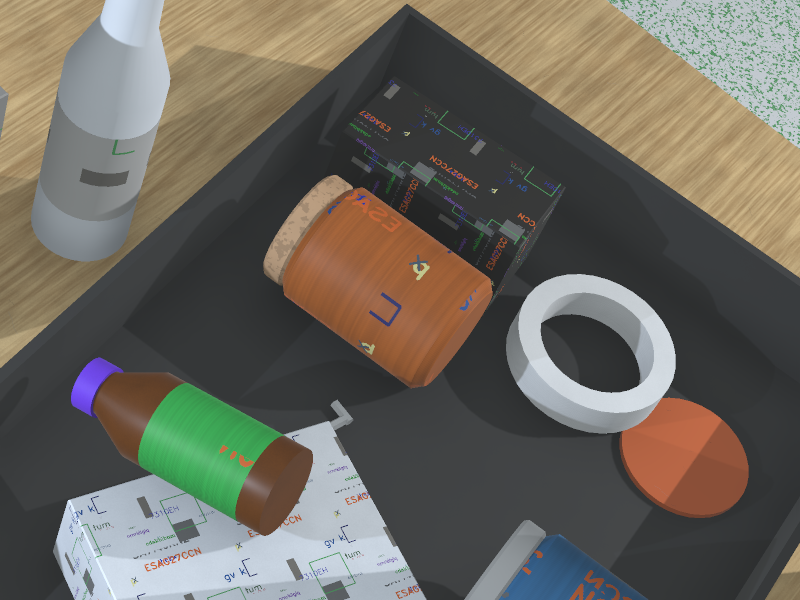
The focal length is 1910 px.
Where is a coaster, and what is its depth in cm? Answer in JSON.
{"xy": [685, 459], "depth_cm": 119.6}
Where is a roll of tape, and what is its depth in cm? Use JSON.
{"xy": [565, 391], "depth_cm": 117.0}
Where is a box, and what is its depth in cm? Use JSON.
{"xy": [447, 180], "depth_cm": 117.9}
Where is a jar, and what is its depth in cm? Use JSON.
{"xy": [377, 280], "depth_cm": 112.1}
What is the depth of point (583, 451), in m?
1.18
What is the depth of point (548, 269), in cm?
126.3
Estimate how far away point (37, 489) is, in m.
1.06
